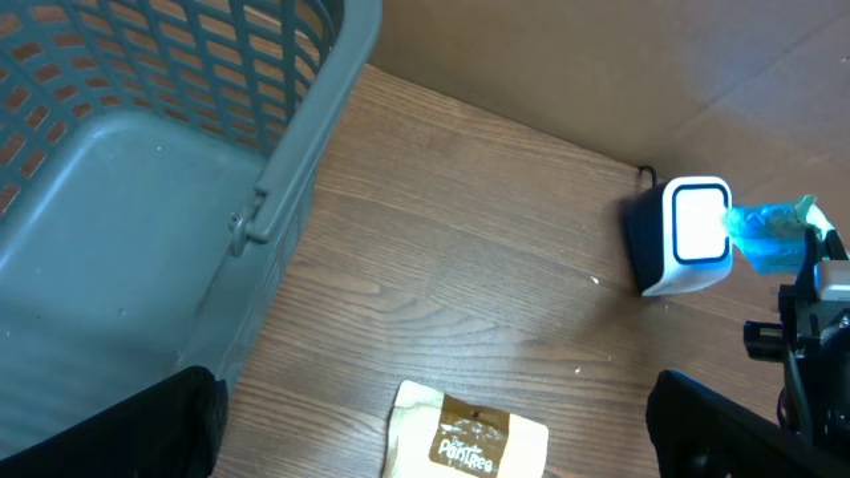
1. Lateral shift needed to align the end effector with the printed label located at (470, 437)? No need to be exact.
0.04 metres right
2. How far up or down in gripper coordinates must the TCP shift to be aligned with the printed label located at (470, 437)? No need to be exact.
0.27 metres down
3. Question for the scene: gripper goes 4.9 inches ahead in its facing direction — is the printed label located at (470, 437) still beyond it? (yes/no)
yes
